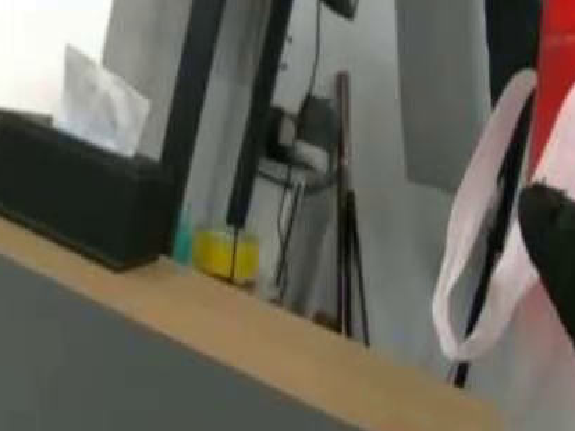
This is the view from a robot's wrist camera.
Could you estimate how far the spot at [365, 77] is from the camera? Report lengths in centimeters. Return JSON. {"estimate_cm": 302.3}
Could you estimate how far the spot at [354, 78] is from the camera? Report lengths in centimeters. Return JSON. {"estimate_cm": 303.4}
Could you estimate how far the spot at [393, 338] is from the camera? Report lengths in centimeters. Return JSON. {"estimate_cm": 306.1}
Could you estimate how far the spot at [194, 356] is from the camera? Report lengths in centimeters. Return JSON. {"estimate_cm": 60.8}
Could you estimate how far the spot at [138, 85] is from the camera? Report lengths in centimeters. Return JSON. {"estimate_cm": 106.3}
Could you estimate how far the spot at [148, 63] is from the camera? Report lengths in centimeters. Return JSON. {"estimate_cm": 107.4}
